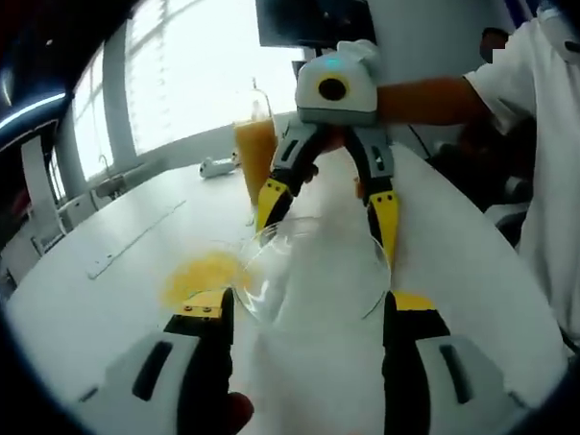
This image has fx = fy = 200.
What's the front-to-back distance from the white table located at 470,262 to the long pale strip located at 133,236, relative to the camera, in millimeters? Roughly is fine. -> 190
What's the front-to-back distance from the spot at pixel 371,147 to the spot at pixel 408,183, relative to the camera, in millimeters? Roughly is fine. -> 145
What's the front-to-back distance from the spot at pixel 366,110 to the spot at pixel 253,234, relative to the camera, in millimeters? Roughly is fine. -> 112
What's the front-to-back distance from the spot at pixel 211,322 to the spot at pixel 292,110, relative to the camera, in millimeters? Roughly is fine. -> 1059
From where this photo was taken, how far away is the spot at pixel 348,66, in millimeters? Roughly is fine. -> 136
